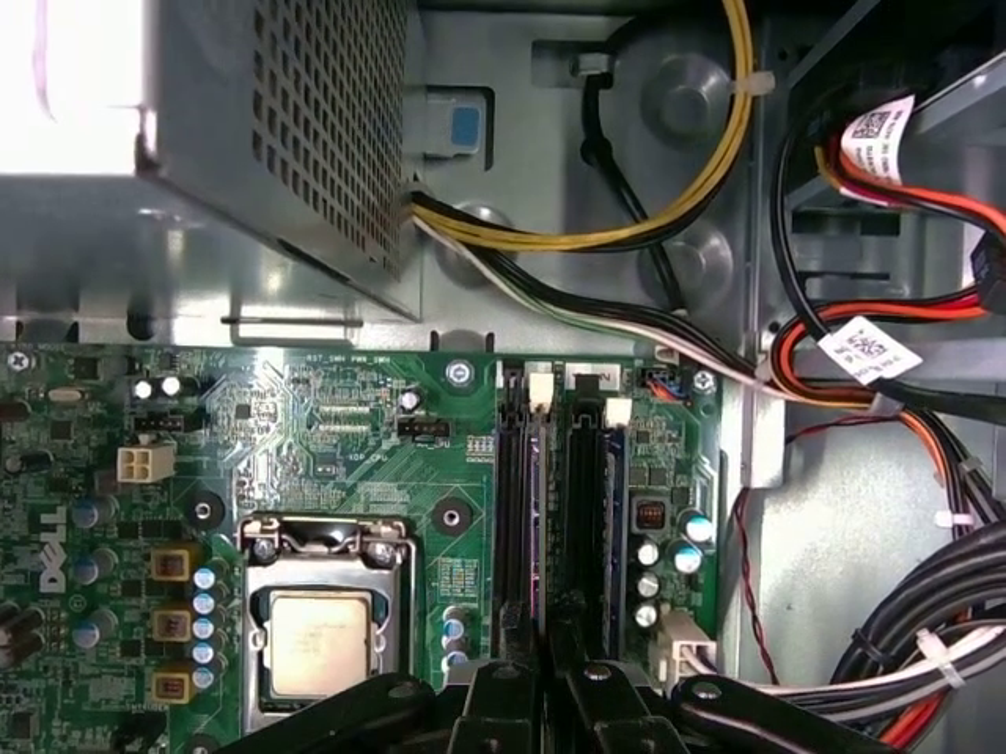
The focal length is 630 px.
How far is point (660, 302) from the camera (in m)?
0.193
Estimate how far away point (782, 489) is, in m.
0.200
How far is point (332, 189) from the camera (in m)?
0.096
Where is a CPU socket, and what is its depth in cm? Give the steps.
Location: (330, 581)
Edges: (243, 623), (416, 619)
Size in pixels = √((416 - 243)² + (623 - 619)²) = 173 px
Physical size ≈ 5.1 cm
Depth = focal length × physical size / size in pixels = 630 × 5.1 / 173 = 18.6 cm
